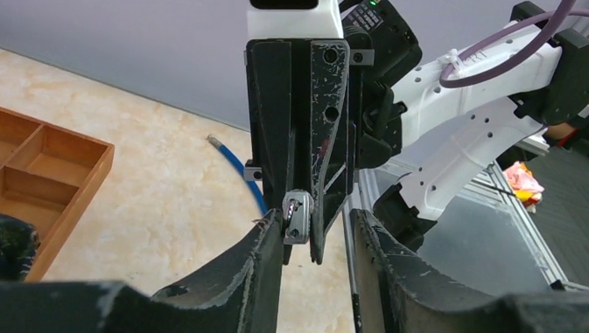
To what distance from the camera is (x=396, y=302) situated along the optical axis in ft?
0.201

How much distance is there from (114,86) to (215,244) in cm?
37.0

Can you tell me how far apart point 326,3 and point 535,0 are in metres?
0.633

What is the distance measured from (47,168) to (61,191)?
7.2 centimetres

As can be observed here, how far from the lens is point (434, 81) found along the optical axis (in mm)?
367

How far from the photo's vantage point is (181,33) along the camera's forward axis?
71.3 centimetres

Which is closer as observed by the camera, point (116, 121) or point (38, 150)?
point (38, 150)

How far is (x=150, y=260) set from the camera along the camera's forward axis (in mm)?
490

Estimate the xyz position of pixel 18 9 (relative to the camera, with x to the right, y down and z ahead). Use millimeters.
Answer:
(-480, -275, 687)

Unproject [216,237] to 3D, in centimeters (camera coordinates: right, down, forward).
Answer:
(-11.2, 10.3, 55.7)

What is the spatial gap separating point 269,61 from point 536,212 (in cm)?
326.9

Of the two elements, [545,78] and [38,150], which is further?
[38,150]

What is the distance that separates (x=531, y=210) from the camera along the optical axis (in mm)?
2704

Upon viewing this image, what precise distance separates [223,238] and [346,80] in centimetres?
40.4

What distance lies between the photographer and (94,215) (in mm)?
507

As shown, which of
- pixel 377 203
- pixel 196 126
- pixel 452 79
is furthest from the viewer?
pixel 196 126

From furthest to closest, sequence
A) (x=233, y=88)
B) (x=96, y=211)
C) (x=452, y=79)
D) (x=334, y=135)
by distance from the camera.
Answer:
(x=233, y=88) > (x=96, y=211) > (x=452, y=79) > (x=334, y=135)

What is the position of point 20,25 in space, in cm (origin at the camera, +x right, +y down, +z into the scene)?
(-49.0, -25.3, 70.6)

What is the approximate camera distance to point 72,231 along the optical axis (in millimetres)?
479

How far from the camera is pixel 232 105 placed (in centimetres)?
81.0

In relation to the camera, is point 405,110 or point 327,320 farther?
point 327,320

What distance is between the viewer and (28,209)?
0.473 m

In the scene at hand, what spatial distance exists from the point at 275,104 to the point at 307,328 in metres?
0.390
